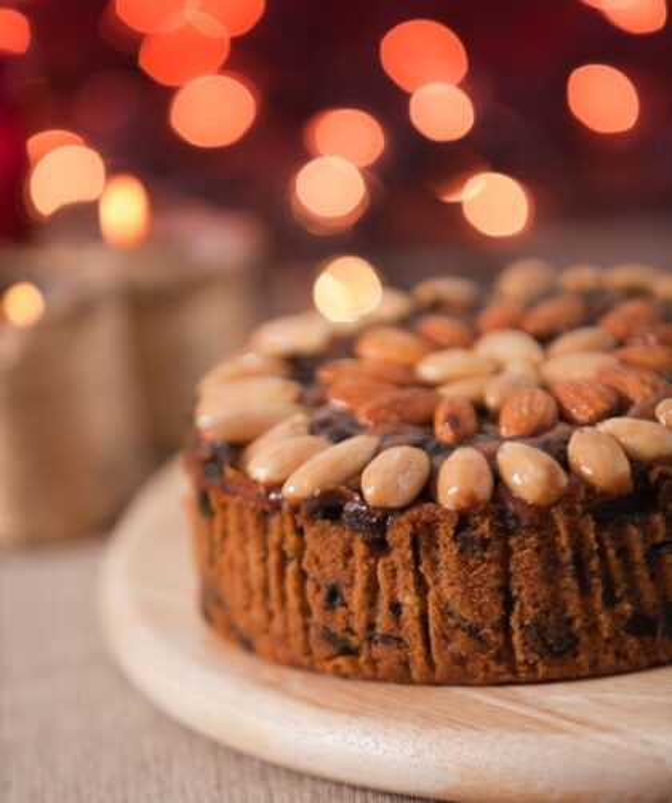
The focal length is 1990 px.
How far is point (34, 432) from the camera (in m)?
0.562
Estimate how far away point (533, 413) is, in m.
0.412
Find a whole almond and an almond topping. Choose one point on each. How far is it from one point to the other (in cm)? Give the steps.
Whole almond: pixel (245, 423), depth ≈ 42.8 cm
Almond topping: pixel (332, 466), depth ≈ 40.5 cm
Difference in the image plane ≈ 2.1 cm
Depth difference = 42.8 − 40.5 = 2.3 cm
Straight-line distance = √(difference in the image plane² + depth difference²) = √(2.1² + 2.3²) = 3.1 cm
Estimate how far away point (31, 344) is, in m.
0.556
